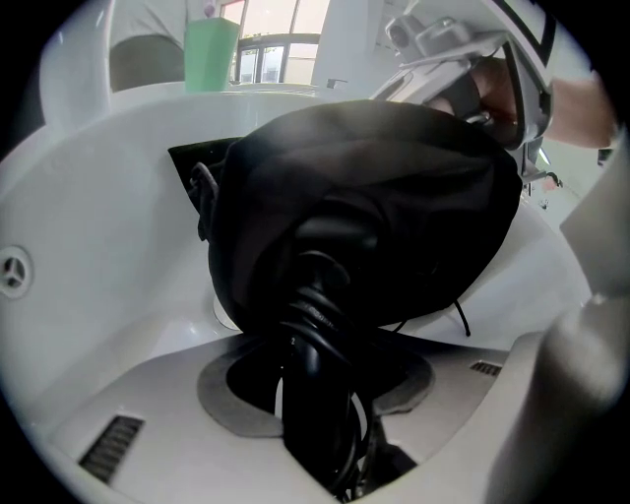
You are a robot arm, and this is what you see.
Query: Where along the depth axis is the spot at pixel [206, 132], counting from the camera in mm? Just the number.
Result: 108
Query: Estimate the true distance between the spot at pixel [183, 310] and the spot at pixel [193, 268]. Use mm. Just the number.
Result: 42
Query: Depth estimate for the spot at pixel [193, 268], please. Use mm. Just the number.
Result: 120
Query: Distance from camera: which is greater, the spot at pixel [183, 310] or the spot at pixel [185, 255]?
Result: spot at pixel [185, 255]
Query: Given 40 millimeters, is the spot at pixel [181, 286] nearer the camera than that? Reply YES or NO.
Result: NO.
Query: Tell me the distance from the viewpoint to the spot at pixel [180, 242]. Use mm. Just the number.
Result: 118
